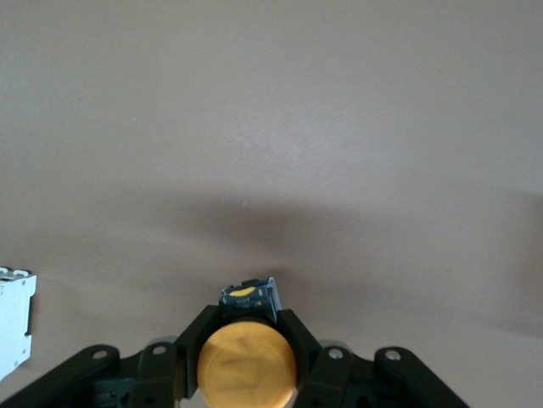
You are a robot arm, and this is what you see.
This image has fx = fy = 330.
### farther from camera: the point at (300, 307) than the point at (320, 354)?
Yes.

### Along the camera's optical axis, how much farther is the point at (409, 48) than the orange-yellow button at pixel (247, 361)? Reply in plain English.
by 4.7 inches

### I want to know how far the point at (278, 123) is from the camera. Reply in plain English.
Its depth is about 9.9 inches.

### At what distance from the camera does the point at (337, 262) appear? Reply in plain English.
Looks like 10.2 inches.

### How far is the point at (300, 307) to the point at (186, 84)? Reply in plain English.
I'd say 7.7 inches.

